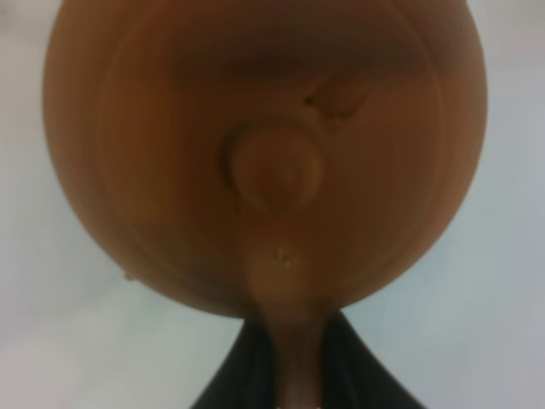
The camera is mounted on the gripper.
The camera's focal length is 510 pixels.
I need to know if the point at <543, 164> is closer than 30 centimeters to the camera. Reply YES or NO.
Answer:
YES.
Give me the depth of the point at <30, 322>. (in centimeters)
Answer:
21.4
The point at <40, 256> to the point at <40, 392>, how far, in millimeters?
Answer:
63
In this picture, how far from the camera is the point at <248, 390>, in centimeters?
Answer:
8.5
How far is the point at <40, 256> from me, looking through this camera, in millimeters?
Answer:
210
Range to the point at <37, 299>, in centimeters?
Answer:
21.3
